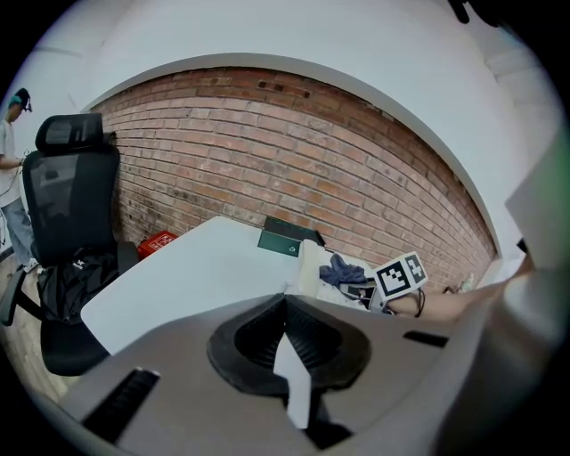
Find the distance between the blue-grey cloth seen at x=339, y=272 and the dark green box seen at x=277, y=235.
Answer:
23.6 centimeters.
